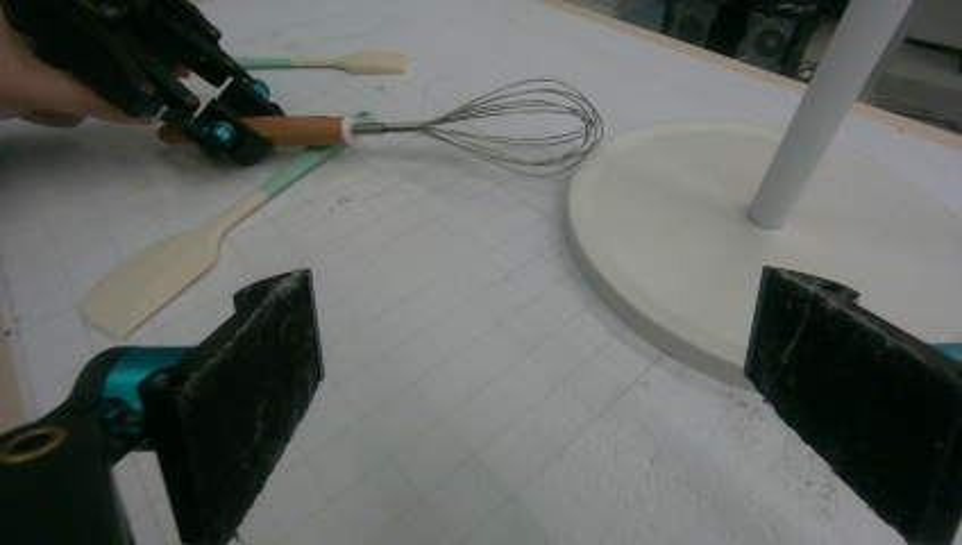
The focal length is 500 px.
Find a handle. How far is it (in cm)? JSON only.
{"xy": [284, 130], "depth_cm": 29.7}
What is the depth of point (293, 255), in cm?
25.4
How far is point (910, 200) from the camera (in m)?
0.266
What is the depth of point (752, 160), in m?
0.296
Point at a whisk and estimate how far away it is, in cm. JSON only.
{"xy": [529, 126], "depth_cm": 34.8}
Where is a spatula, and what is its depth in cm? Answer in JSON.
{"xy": [157, 271], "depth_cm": 24.1}
